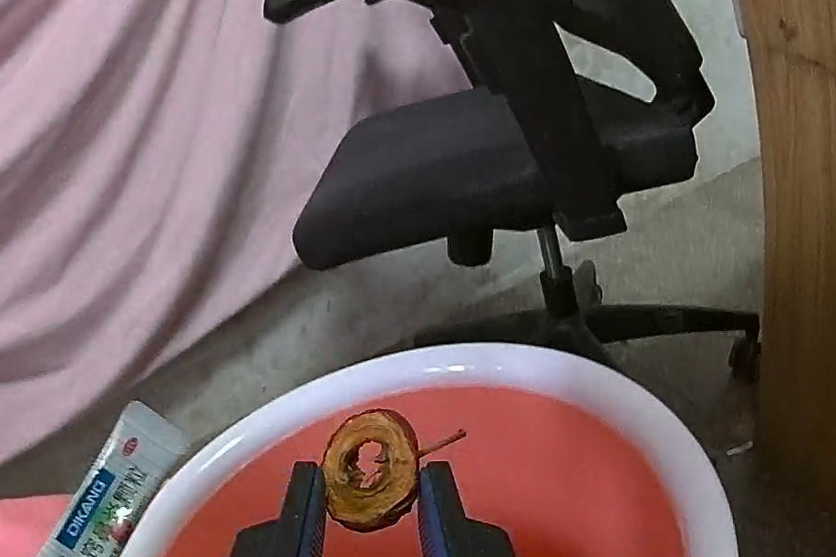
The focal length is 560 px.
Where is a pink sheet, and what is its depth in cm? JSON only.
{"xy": [2, 135], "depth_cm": 77.0}
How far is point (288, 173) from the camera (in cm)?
95.1
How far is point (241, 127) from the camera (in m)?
0.886
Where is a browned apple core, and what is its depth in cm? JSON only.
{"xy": [367, 479], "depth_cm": 12.1}
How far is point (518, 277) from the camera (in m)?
1.219
